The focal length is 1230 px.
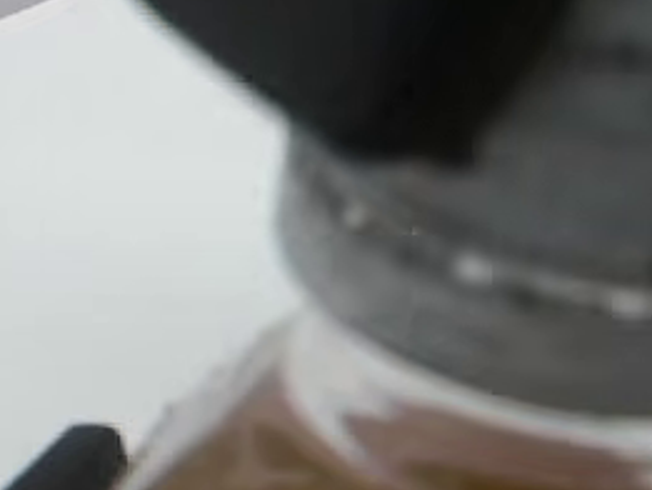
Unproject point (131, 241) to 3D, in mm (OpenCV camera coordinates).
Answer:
(-67, -2, 432)

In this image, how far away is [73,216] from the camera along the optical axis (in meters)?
0.446

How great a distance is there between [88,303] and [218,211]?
7.4 cm

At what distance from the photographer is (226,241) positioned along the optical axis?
43.5cm

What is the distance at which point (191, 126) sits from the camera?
0.517 meters

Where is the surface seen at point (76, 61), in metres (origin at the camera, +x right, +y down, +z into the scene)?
(-0.115, -0.085, 0.572)

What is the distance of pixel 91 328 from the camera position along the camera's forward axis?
15.07 inches

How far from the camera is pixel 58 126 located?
1.673 feet

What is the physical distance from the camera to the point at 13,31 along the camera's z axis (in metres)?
0.603

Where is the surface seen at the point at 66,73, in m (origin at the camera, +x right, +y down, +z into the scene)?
(-0.117, -0.077, 0.560)

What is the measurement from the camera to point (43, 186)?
464 mm

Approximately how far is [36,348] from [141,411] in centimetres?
4.4

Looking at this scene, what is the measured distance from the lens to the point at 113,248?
0.426m

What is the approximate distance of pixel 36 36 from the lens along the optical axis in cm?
59.8
